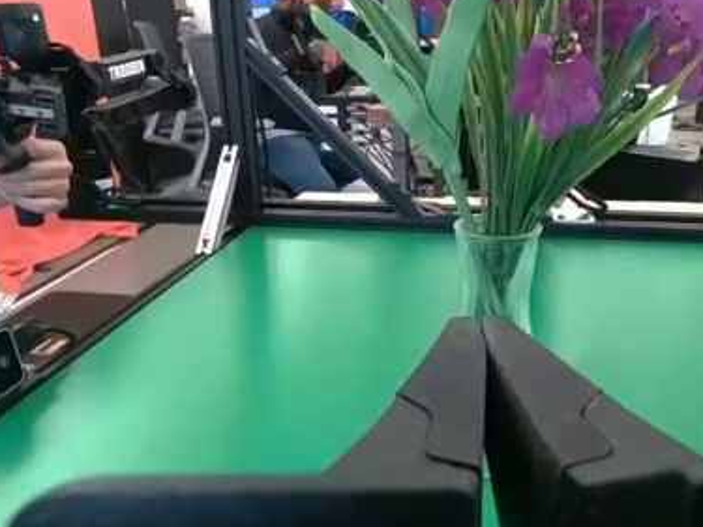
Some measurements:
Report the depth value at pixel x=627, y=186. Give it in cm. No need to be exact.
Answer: 243
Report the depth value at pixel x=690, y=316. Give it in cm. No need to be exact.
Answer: 51
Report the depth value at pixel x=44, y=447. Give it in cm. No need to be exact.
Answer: 40
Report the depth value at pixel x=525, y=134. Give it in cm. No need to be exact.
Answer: 27
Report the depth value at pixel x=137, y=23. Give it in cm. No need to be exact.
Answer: 373
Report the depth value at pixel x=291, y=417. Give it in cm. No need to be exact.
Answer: 41
